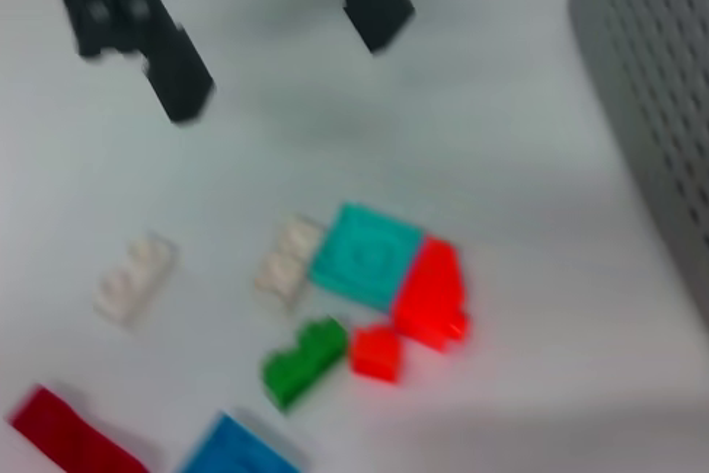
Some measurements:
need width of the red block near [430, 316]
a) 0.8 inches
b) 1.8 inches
a)
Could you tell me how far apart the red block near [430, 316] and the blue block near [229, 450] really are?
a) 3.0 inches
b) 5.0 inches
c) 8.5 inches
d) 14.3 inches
a)
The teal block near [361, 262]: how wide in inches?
1.2 inches.
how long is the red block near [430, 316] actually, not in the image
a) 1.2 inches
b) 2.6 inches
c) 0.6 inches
a)
